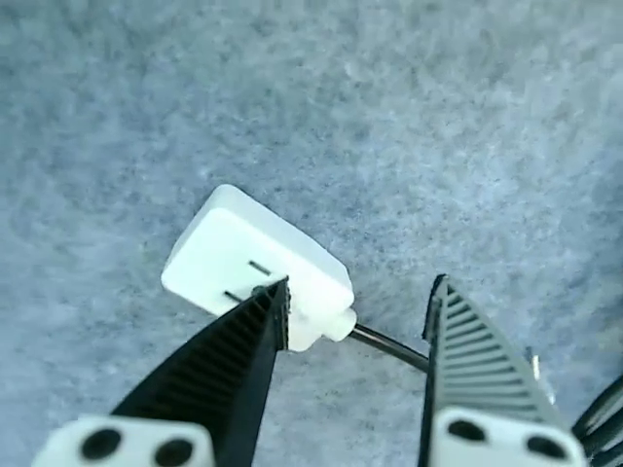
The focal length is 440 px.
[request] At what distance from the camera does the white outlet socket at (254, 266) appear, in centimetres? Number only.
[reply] 12.2
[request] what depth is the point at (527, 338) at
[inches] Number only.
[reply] 5.7
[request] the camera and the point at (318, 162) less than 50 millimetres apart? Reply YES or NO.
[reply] NO
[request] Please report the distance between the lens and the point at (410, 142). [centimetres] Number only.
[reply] 11.1
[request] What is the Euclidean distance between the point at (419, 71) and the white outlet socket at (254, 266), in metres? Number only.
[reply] 0.065
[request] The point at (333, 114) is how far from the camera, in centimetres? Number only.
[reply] 10.7
